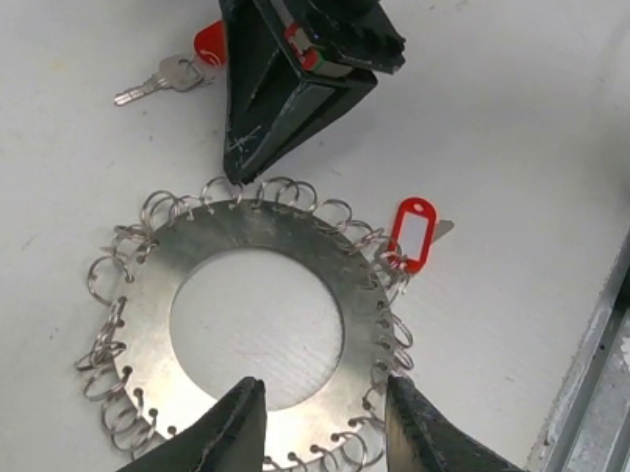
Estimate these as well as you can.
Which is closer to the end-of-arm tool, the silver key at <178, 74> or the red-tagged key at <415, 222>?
red-tagged key
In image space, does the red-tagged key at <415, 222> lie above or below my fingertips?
above
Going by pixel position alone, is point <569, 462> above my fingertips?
no
